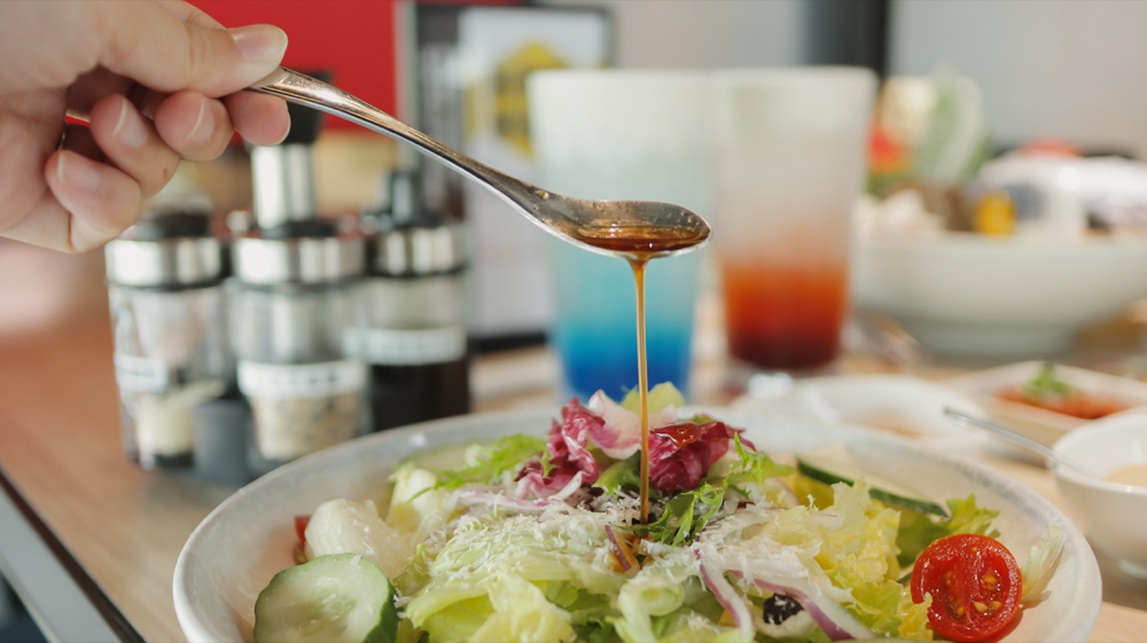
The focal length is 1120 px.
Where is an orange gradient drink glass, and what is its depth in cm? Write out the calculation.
Location: (787, 208)
Opposite edges: (778, 368), (796, 70)
Span in the image = sqrt((796 - 778)**2 + (368 - 70)**2) = 299 px
Physical span ~ 15.0 cm
Depth = focal length * physical span / span in the image = 1120 * 15.0 / 299 = 56.2 cm
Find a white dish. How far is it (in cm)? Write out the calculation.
Location: (876, 407)
Opposite edges: (734, 400), (982, 414)
Span in the image = sqrt((982 - 734)**2 + (414 - 400)**2) = 248 px
Physical span ~ 10.8 cm
Depth = focal length * physical span / span in the image = 1120 * 10.8 / 248 = 48.8 cm
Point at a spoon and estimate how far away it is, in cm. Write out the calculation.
Location: (508, 188)
Opposite edges: (260, 81), (687, 250)
Span in the image = sqrt((687 - 260)**2 + (250 - 81)**2) = 459 px
Physical span ~ 14.8 cm
Depth = focal length * physical span / span in the image = 1120 * 14.8 / 459 = 36.1 cm
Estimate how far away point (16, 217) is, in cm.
38.3
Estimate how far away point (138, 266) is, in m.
0.44
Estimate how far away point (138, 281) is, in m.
0.44
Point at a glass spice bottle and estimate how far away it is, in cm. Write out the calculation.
Location: (414, 314)
Opposite edges: (412, 177), (419, 420)
Span in the image = sqrt((419 - 412)**2 + (420 - 177)**2) = 243 px
Physical span ~ 10.4 cm
Depth = focal length * physical span / span in the image = 1120 * 10.4 / 243 = 47.9 cm
